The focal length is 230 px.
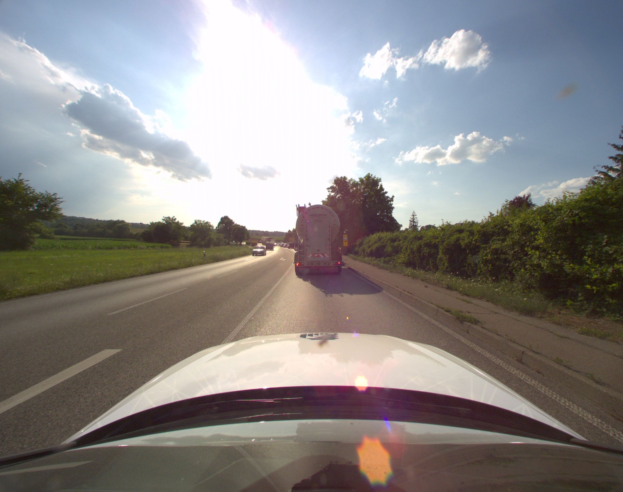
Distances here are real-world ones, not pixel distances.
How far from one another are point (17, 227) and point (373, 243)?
43005 mm

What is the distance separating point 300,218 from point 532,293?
31.7 ft

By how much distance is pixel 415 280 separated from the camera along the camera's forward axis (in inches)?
359

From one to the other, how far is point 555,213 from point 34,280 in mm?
15969

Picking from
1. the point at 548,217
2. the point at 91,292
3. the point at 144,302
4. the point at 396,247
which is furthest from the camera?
the point at 396,247

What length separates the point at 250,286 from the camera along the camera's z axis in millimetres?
8869

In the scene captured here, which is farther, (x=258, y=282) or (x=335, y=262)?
(x=335, y=262)

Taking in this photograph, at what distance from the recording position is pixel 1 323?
15.2ft

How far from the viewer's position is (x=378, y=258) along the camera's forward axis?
17072 millimetres

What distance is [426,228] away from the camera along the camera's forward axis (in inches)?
556

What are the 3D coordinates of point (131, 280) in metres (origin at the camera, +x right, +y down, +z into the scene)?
(-8.28, 1.58, 10.45)

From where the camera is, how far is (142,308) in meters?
5.72

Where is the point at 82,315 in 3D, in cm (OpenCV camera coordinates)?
(-517, 156, 515)

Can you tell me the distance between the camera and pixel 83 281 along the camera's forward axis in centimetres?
910

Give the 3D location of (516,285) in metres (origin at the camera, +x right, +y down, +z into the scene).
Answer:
(5.20, 1.04, 6.02)

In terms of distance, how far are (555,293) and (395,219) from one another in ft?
96.0

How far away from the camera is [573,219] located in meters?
4.77

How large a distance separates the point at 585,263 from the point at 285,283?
815cm

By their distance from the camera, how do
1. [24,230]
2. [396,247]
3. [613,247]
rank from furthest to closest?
[24,230], [396,247], [613,247]

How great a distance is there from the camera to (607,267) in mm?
4144

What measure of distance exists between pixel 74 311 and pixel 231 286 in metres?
4.21

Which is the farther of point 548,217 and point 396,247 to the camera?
point 396,247
